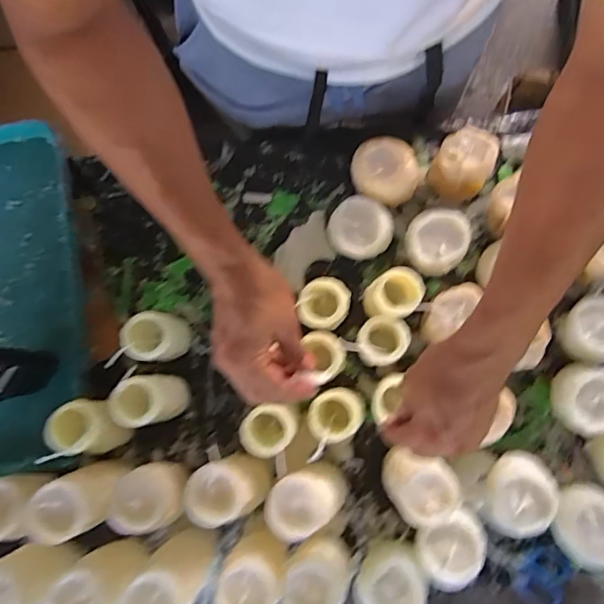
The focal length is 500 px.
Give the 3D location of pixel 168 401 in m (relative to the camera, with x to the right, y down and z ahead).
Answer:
(-0.147, 0.110, 0.589)

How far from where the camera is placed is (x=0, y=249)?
68.6cm

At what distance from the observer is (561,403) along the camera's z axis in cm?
57.2

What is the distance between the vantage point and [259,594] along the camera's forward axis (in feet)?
1.68

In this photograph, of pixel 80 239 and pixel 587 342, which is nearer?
pixel 587 342

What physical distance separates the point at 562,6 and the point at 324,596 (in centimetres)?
172.8

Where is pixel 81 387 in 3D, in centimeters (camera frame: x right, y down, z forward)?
(-27.3, 10.5, 66.6)

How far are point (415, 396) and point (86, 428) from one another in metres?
0.35

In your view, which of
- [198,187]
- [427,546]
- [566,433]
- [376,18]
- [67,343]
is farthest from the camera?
[67,343]

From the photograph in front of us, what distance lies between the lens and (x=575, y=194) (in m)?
0.36

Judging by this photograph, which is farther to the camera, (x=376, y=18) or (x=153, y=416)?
(x=153, y=416)

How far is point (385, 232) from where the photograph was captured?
1.984ft

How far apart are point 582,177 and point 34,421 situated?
0.66 m

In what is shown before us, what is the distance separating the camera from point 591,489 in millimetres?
554

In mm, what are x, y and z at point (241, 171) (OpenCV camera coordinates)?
(-80, -180, 689)

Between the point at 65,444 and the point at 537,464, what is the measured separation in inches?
19.95

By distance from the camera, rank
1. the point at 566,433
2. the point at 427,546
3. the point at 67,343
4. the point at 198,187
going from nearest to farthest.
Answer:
1. the point at 198,187
2. the point at 427,546
3. the point at 566,433
4. the point at 67,343

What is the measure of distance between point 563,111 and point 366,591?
0.52m

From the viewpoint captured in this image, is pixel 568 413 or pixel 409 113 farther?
pixel 409 113

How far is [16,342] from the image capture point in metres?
0.67

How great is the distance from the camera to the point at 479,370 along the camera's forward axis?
1.317ft

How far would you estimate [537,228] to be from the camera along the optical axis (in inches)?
15.03

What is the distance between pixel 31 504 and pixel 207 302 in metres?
0.28
